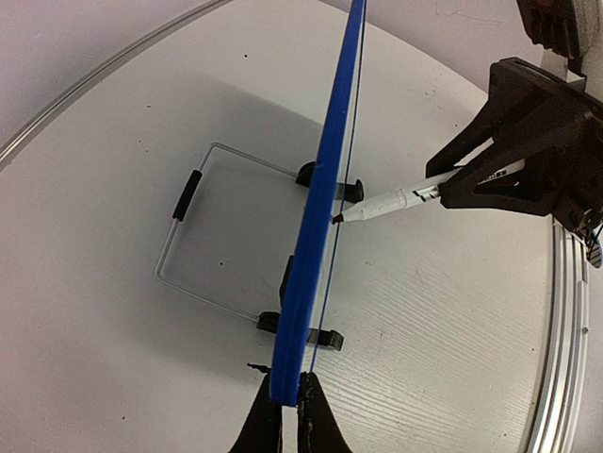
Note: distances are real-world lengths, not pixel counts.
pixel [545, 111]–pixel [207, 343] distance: 11.2 inches
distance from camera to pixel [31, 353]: 8.0 inches
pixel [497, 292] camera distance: 13.3 inches
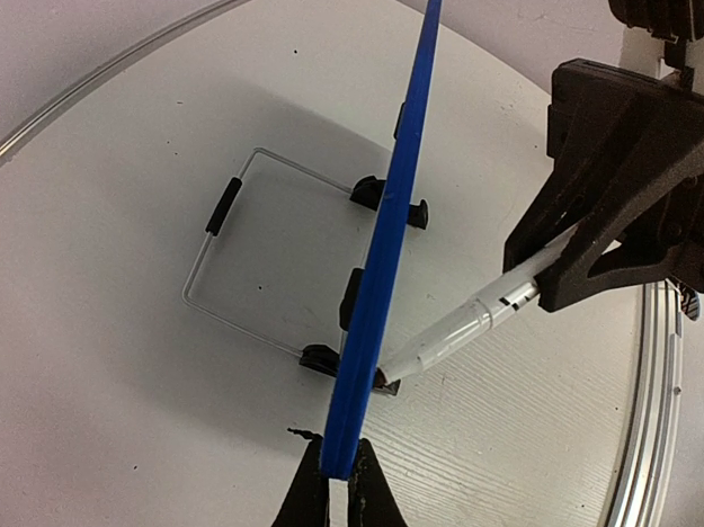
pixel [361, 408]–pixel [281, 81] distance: 16.6 inches
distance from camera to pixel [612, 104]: 4.1 inches
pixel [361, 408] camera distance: 2.4 inches
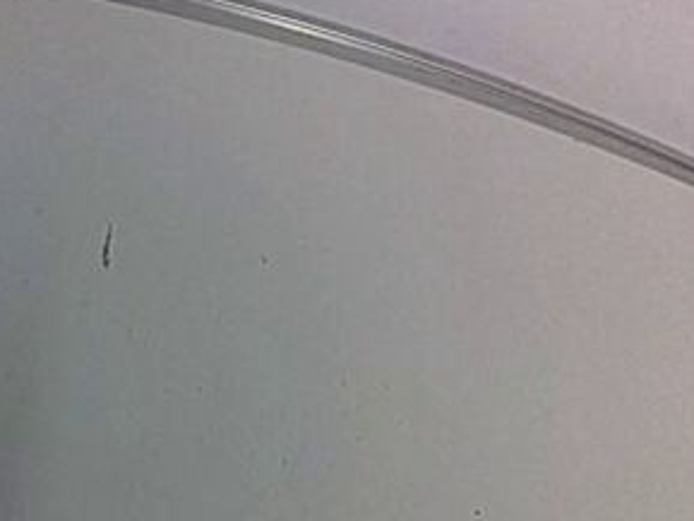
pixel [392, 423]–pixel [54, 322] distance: 6.9 inches
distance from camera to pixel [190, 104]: 18.6 inches
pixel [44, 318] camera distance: 14.3 inches
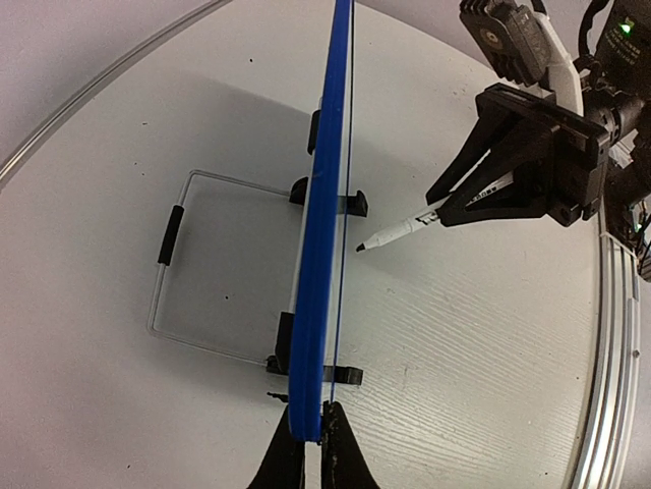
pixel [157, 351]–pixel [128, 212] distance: 5.5 inches
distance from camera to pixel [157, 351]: 10.0 inches
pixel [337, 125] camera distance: 3.2 inches
